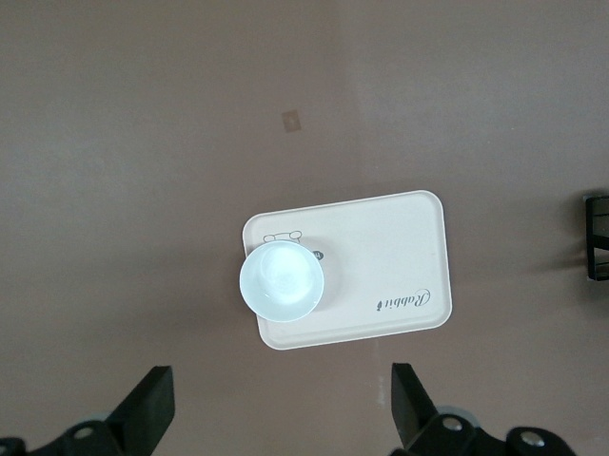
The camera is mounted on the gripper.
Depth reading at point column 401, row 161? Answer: about 21.8 in
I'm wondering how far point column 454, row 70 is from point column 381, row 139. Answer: about 5.7 in
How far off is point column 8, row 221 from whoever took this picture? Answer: about 22.1 in
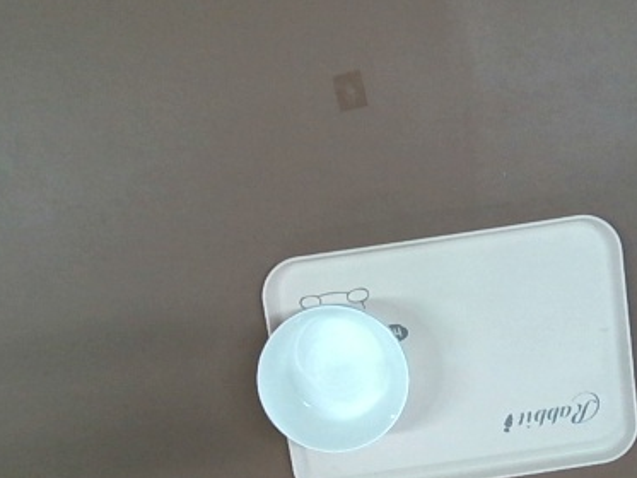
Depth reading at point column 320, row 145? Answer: about 22.0 in
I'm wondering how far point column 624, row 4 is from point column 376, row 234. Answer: about 10.8 in
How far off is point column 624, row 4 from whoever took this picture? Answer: about 20.9 in
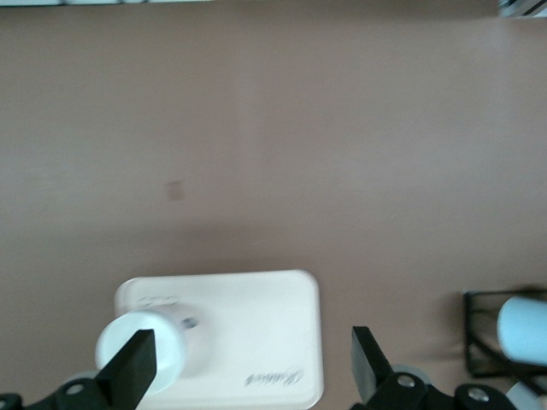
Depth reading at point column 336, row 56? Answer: about 19.3 in
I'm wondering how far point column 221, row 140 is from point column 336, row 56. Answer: about 8.3 in
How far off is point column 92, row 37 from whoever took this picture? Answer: about 19.6 in
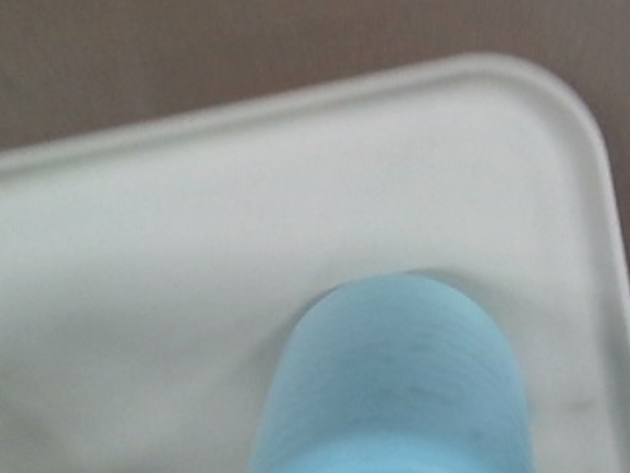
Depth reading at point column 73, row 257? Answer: about 8.8 in
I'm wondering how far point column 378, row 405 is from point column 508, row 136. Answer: about 3.8 in
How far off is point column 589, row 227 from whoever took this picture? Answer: about 8.1 in
